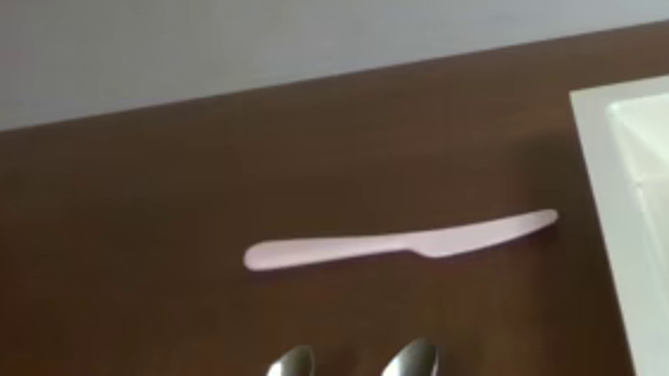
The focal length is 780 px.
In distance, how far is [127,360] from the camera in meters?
0.414

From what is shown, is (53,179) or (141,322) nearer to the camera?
(141,322)

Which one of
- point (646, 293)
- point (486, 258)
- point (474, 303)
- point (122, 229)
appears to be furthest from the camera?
point (122, 229)

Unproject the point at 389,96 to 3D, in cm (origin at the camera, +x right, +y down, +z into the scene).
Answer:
(4.3, -7.0, 59.0)

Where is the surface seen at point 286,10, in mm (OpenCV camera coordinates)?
(-36, -143, 637)

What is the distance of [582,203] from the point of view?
402 millimetres

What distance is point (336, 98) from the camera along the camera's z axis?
61.3 cm

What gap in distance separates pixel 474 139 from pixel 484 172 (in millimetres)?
43

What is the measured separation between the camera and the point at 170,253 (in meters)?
0.489

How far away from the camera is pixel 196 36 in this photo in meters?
0.666

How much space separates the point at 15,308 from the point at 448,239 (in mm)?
255

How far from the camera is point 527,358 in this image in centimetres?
32.5

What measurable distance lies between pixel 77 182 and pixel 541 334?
0.400 meters

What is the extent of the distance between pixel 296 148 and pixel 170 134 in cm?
13.2

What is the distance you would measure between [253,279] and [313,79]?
0.265 meters

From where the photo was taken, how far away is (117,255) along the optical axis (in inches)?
19.87

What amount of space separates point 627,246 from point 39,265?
0.369 m

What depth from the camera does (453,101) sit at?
55.1 centimetres

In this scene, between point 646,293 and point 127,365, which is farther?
point 127,365

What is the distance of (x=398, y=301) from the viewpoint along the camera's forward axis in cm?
38.4

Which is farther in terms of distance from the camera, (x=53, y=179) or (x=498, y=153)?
(x=53, y=179)

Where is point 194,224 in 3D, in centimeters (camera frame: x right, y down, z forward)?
(-8.4, 2.2, 50.8)

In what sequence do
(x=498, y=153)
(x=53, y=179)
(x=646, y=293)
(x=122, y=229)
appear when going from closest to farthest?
(x=646, y=293)
(x=498, y=153)
(x=122, y=229)
(x=53, y=179)
